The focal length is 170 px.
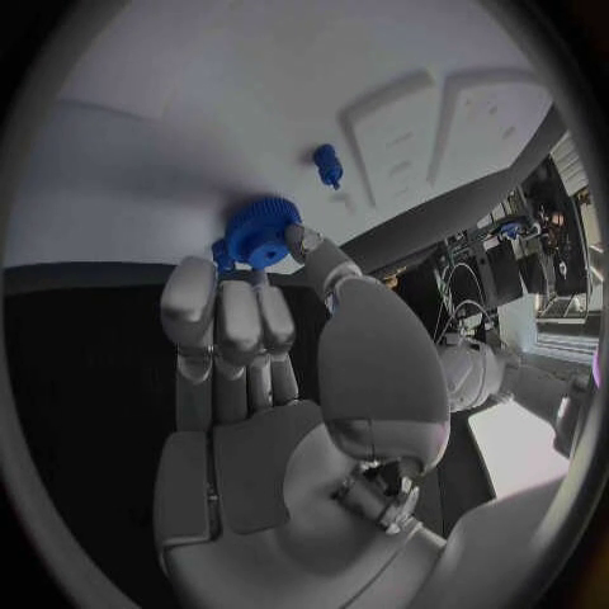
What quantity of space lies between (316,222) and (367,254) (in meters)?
0.237

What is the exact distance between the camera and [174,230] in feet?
0.316

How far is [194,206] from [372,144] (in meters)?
0.111

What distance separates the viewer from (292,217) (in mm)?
116

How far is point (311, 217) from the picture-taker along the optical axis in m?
0.151

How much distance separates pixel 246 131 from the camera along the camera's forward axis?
0.060 metres

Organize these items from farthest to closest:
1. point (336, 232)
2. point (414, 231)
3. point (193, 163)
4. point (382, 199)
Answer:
1. point (414, 231)
2. point (336, 232)
3. point (382, 199)
4. point (193, 163)

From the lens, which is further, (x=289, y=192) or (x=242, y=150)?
(x=289, y=192)

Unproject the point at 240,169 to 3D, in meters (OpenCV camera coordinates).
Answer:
(-0.032, -0.059, 0.079)

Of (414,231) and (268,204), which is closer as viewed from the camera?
(268,204)

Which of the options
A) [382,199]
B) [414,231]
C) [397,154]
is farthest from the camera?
[414,231]

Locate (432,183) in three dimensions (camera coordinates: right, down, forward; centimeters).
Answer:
(13.9, -10.2, 13.1)

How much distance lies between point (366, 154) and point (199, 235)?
0.411 feet

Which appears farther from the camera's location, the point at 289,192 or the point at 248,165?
the point at 289,192

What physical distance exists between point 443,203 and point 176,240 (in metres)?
0.341

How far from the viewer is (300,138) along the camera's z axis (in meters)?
0.073

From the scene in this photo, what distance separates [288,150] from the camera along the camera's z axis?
0.256 ft

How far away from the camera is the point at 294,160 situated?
8.6cm

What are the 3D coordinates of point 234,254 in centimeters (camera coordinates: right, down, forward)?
(-5.2, -3.1, 12.6)

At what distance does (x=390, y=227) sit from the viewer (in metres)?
0.243

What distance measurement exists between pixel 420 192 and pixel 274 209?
16.2 cm

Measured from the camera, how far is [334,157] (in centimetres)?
8.1

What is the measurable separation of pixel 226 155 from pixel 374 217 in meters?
0.176
